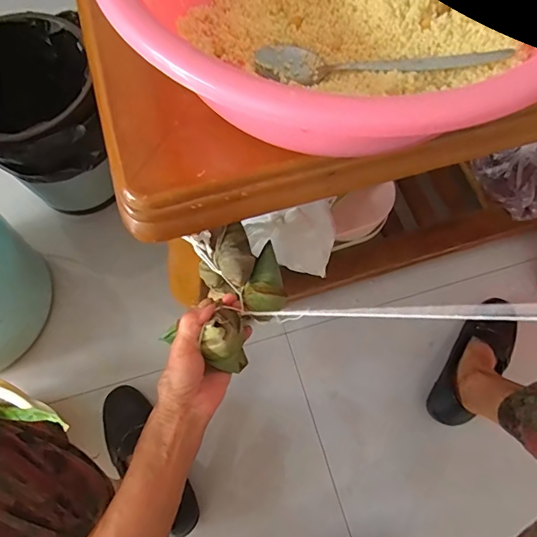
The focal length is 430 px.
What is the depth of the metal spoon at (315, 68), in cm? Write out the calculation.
Edges: (253, 55), (509, 58)
Actual span parallel to the image plane ≈ 19.6 cm
Span in the image = √((509 - 253)² + (58 - 55)²) = 256 px
Depth = focal length · actual span / span in the image = 430 · 19.6 / 256 = 32.9 cm
